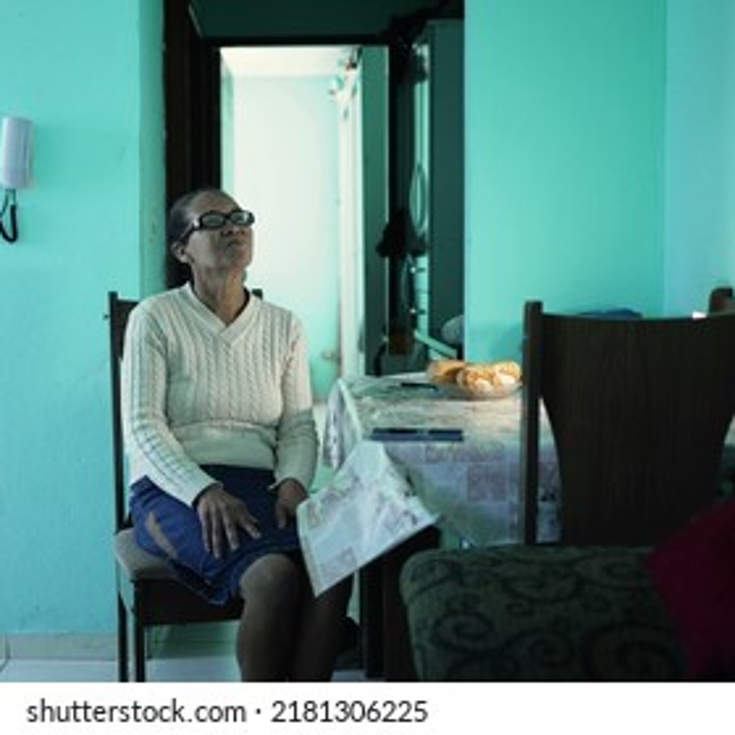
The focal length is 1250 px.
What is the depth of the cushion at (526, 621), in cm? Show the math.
Edges: (405, 612), (668, 614)
True span ≈ 27.5 cm
Apparent span = sqrt((668 - 405)^2 + (614 - 612)^2) = 263 px
Distance = focal length * true span / apparent span = 1250 * 27.5 / 263 = 130.7 cm
